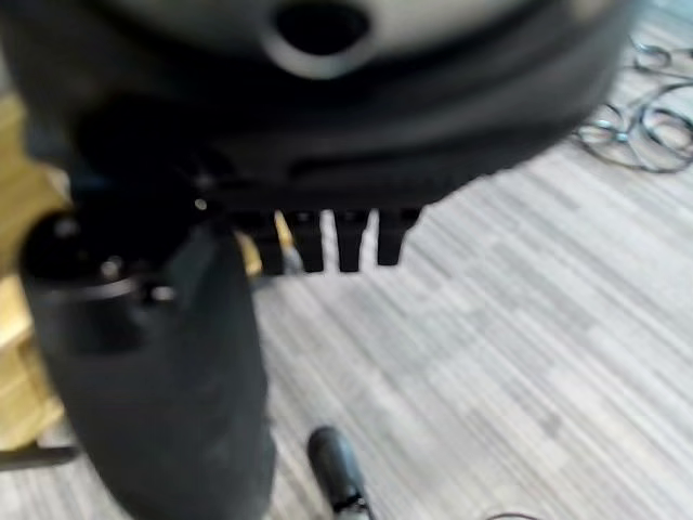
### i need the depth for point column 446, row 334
Approx. 59.0cm.

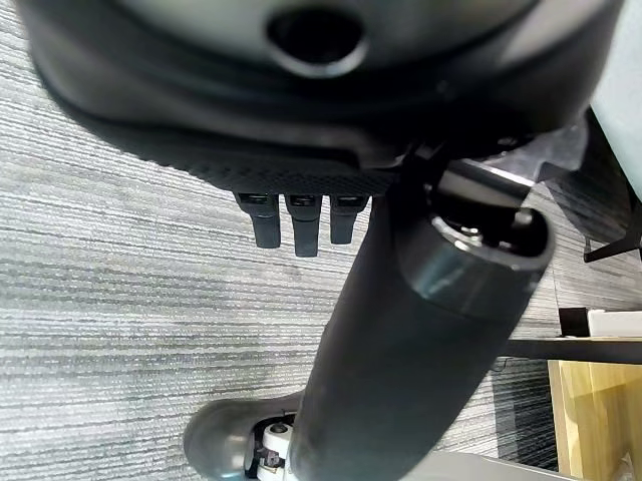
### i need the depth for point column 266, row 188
Approx. 7.7cm.

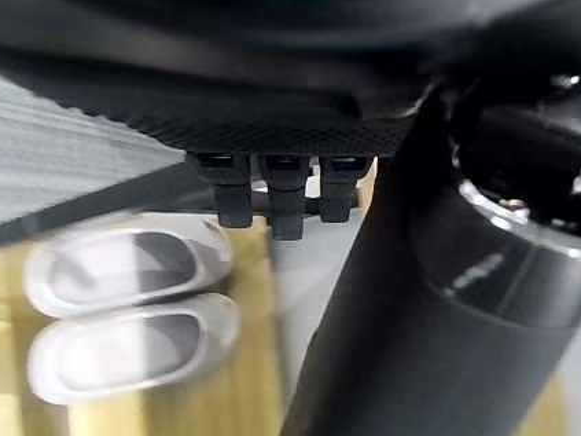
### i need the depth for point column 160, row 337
Approx. 49.0cm.

